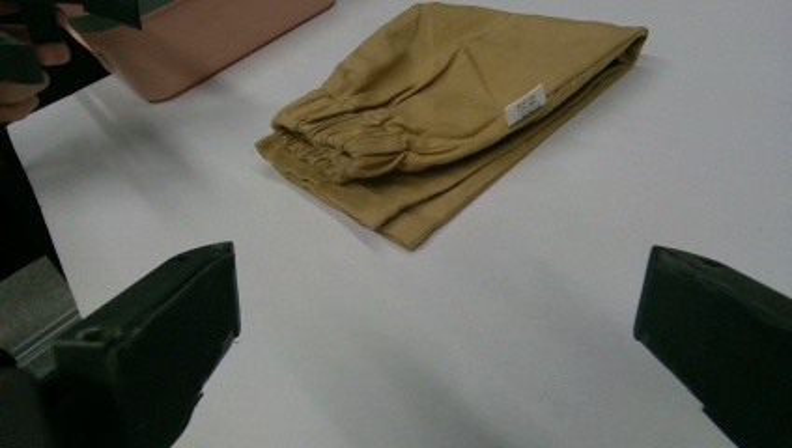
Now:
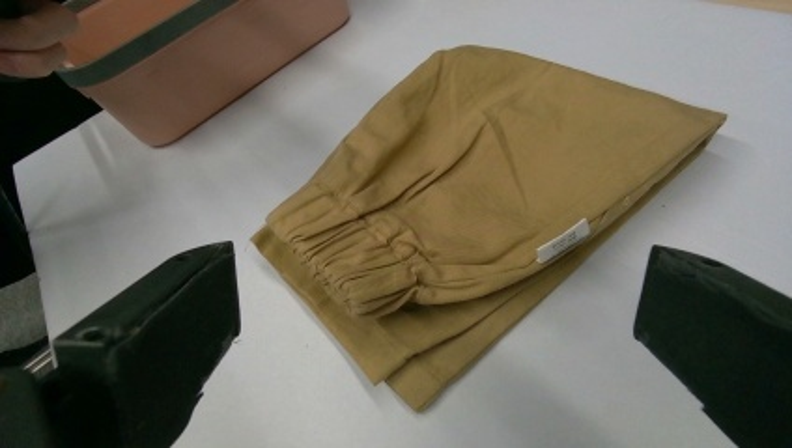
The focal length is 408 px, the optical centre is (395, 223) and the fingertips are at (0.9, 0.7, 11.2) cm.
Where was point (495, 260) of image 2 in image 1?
[472, 135]
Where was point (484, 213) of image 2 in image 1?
[460, 107]
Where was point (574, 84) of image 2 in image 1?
[530, 24]
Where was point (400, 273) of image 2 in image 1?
[393, 140]
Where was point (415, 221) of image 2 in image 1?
[403, 114]
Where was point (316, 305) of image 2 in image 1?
[318, 186]
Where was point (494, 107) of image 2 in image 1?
[465, 41]
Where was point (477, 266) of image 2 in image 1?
[457, 139]
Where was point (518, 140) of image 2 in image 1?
[486, 62]
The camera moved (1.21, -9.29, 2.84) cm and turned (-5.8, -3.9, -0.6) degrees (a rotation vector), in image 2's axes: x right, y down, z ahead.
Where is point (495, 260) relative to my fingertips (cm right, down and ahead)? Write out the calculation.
Same point in image 1: (472, 135)
Lens distortion: small
Without the rotation = (472, 135) rotated by (5.8, 3.9, 0.6) degrees = (505, 90)
Shift in y = 90 - 260 = -170 px
Pixels from centre = 90 - 223 = -133 px
Depth = (focal length * move down - pixels from centre * move ahead) / shift = (408 * (-9.29) - (-133) * 2.84) / (-170) = (-3790.32 - (-377.72)) / (-170) = -3412.6 / (-170) = 20.1 cm
Right of the camera = (x - centre x) * depth / focal length = (495 - 395) * 20.1 / 408 = 4.9 cm
Down from the camera = (y - centre y) * depth / focal length = (260 - 223) * 20.1 / 408 = 1.8 cm
From the fingertips = (right, down, depth) - fingertips = (4.9, 1.8, 20.1) - (0.9, 0.7, 11.2) = (4.0, 1.1, 8.9) cm
Would closing now pinch that exact spot? no
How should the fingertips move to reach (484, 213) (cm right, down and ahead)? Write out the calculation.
Same point in image 1: (460, 107)
Lens distortion: small
Without the rotation = (460, 107) rotated by (5.8, 3.9, 0.6) degrees = (493, 60)
Shift in y = 60 - 213 = -153 px
Pixels from centre = 60 - 223 = -163 px
Depth = (focal length * move down - pixels from centre * move ahead) / shift = (408 * (-9.29) - (-163) * 2.84) / (-153) = (-3790.32 - (-462.92)) / (-153) = -3327.4 / (-153) = 21.7 cm
Right of the camera = (x - centre x) * depth / focal length = (484 - 395) * 21.7 / 408 = 4.7 cm
Down from the camera = (y - centre y) * depth / focal length = (213 - 223) * 21.7 / 408 = -0.5 cm
From the fingertips = (right, down, depth) - fingertips = (4.7, -0.5, 21.7) - (0.9, 0.7, 11.2) = (3.8, -1.2, 10.5) cm
Would closing now pinch that exact spot? no
